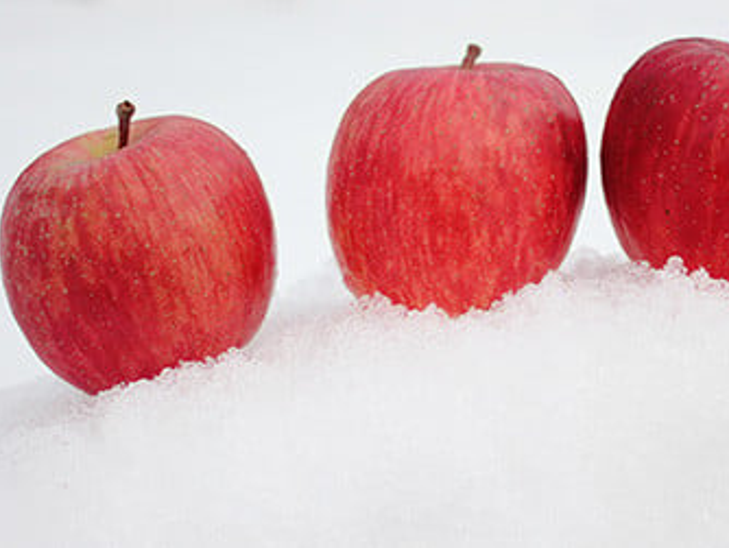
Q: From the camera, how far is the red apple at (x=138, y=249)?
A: 56.6 centimeters
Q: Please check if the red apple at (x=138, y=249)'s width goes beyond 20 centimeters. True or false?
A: false
